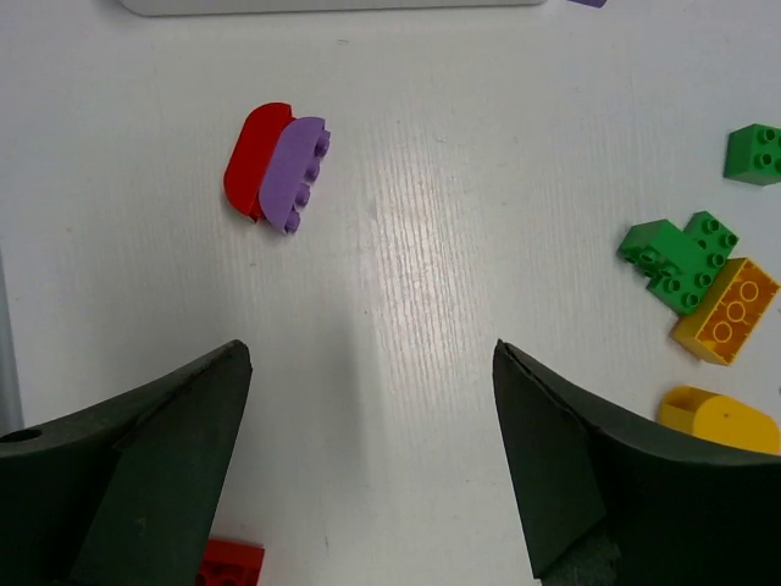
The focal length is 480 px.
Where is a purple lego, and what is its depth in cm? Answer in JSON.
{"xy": [305, 141], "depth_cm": 25.4}
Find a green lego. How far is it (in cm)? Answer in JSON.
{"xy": [752, 164], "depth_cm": 30.6}
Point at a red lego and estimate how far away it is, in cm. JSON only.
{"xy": [232, 564], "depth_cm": 25.9}
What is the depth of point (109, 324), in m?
0.269
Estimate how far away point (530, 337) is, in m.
0.304
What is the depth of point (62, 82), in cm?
26.5
